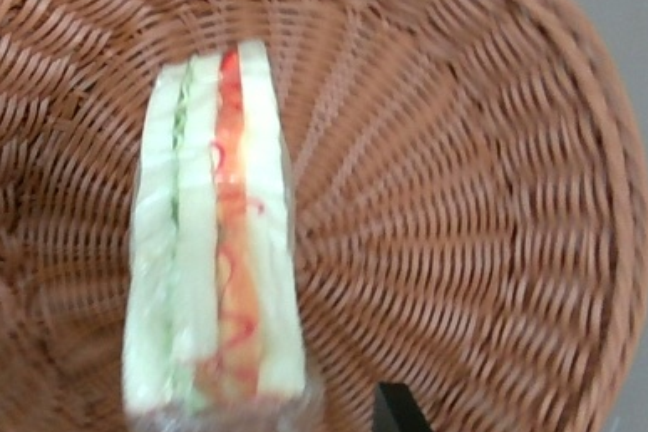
Confirm or deny: the sandwich is wider than 0.04 m.
A) Yes
B) No
-> A) Yes
Need the closer of the round reddish-brown woven basket and the sandwich to the camera.
A) the sandwich
B) the round reddish-brown woven basket
-> A) the sandwich
